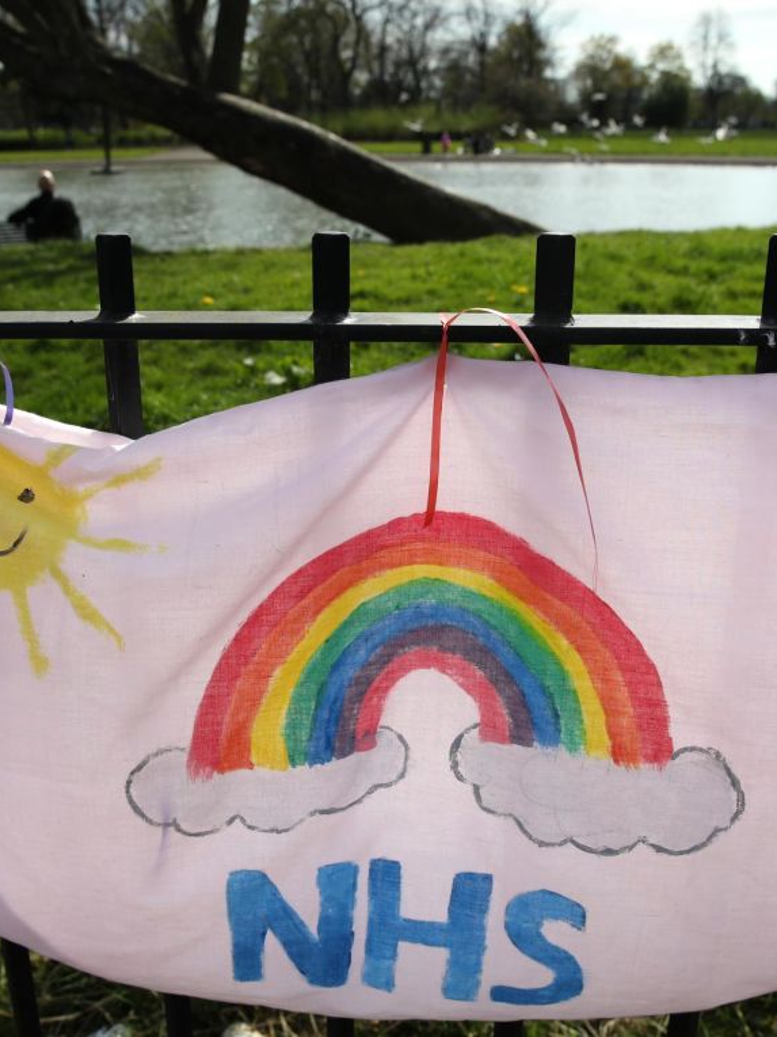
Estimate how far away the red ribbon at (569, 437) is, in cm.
124.0
